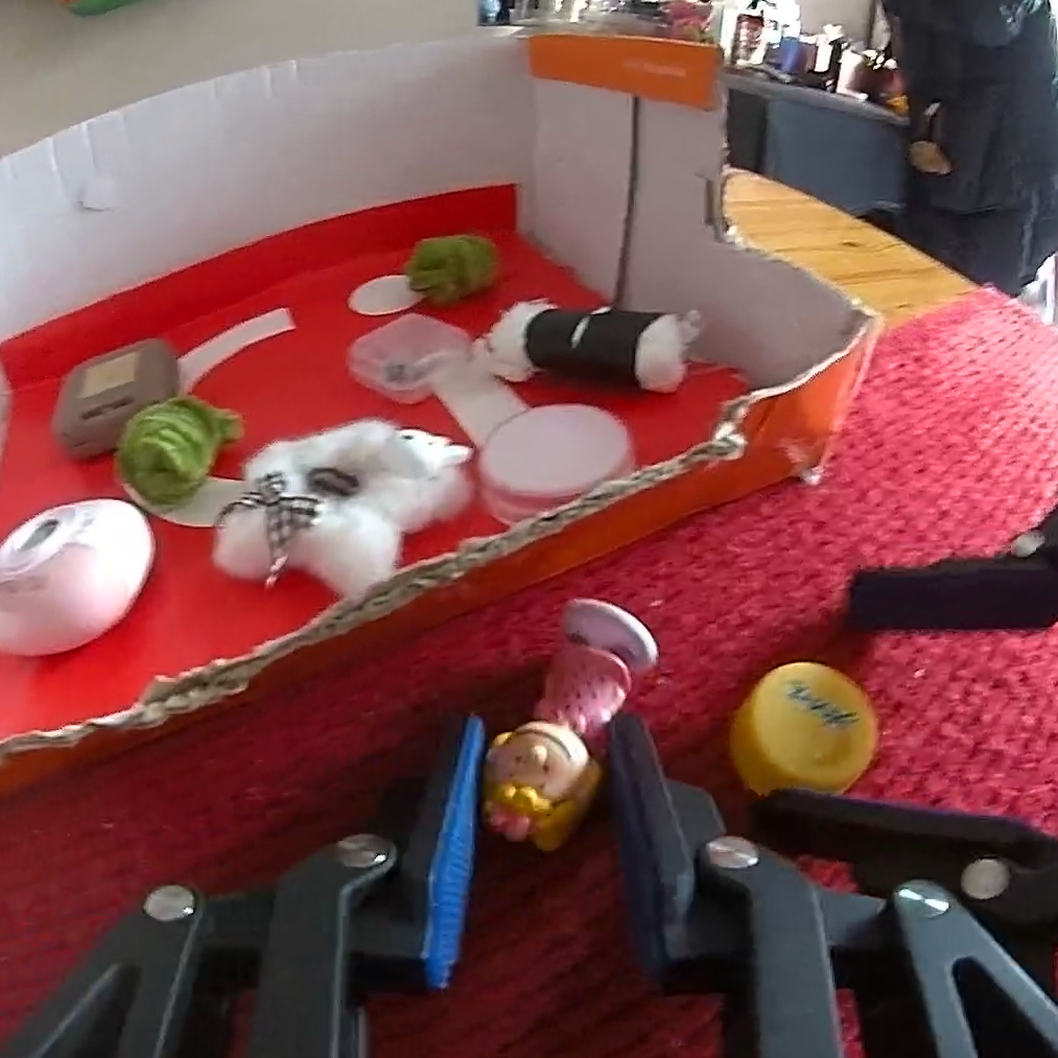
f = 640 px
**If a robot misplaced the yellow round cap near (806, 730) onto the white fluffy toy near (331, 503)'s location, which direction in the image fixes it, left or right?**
right

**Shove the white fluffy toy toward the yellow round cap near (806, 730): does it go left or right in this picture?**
right

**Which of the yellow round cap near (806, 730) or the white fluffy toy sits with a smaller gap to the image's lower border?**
the yellow round cap

